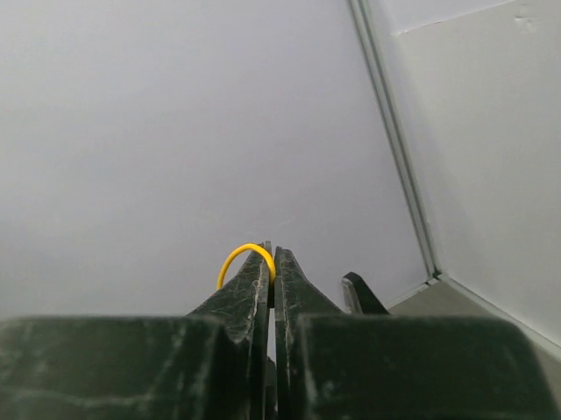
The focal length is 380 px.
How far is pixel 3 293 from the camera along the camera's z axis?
2.519 ft

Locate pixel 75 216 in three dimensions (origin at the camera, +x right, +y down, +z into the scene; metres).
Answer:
(-0.414, 0.013, 0.761)

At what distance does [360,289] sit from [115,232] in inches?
20.31

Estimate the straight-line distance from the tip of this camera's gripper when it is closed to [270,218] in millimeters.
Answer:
717

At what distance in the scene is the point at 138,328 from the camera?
3.4cm

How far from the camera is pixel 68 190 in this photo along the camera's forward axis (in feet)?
2.442

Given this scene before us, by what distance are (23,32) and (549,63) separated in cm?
81.7

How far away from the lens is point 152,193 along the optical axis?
0.786 meters

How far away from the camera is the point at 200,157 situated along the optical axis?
79.0 centimetres

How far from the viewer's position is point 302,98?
0.809m

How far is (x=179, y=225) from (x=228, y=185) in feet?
0.450

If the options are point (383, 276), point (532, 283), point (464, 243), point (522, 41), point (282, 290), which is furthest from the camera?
point (383, 276)

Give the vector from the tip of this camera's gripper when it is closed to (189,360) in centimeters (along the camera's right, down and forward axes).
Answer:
(-0.5, -0.4, -11.6)

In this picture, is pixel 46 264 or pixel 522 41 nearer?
pixel 522 41

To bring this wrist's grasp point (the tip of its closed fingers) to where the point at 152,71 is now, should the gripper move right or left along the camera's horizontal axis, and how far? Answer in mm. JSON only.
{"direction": "left", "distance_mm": 242}

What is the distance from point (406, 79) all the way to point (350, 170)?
0.229m

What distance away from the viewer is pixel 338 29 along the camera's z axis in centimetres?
78.8

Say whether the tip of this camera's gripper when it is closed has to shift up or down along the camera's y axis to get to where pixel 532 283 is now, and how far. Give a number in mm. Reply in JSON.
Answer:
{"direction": "down", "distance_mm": 116}

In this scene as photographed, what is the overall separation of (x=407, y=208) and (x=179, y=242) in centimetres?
55.7

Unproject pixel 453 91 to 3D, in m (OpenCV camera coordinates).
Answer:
(0.298, -0.205, 0.651)

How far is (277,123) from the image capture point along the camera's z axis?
2.658 ft

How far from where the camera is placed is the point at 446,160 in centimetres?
75.6

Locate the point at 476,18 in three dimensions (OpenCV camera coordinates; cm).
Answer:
(28.2, -27.5, 54.1)

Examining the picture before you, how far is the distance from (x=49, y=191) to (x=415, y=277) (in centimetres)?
88.7

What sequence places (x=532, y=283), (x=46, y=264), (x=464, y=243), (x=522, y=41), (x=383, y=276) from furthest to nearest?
(x=383, y=276)
(x=464, y=243)
(x=46, y=264)
(x=532, y=283)
(x=522, y=41)

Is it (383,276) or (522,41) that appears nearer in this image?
(522,41)
